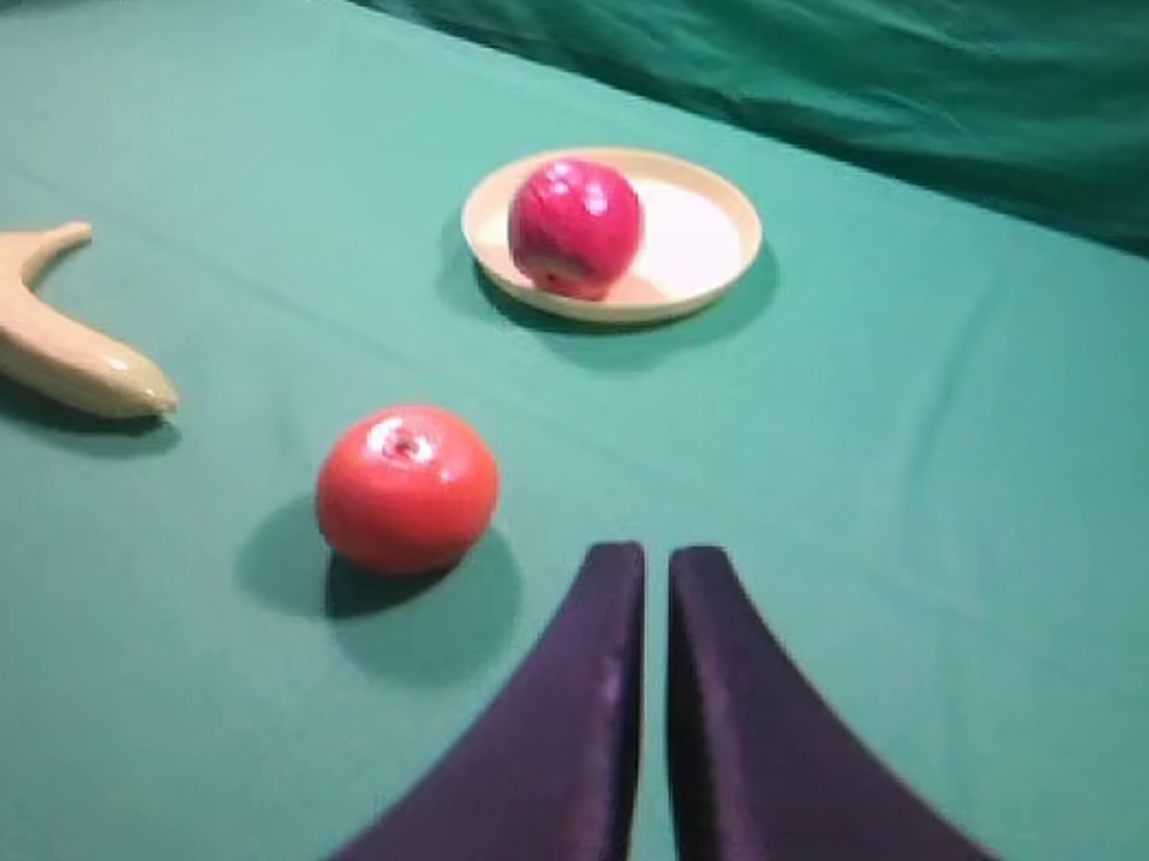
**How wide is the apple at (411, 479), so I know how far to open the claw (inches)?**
About 2.9 inches across.

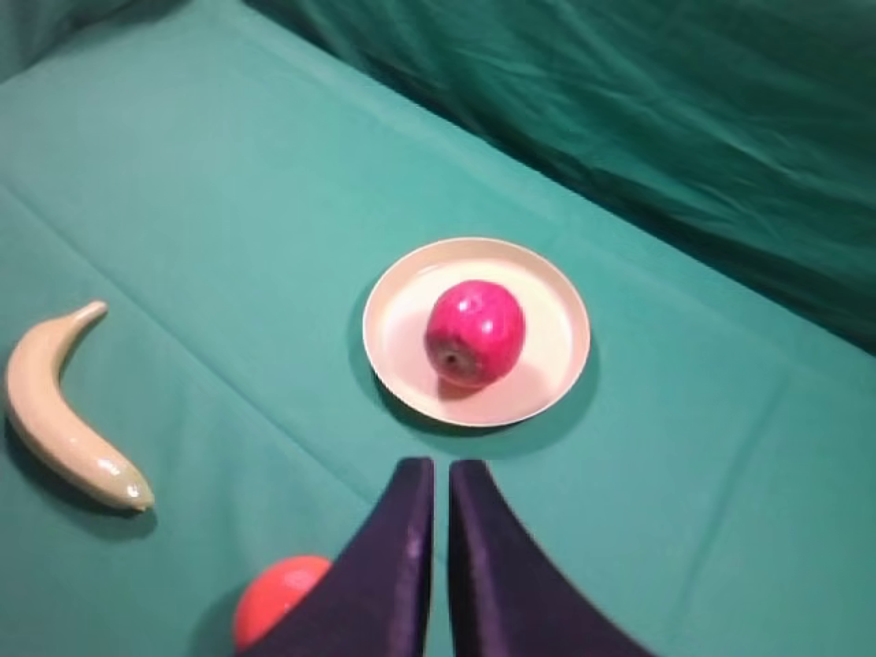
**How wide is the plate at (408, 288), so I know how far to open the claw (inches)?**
About 7.2 inches across.

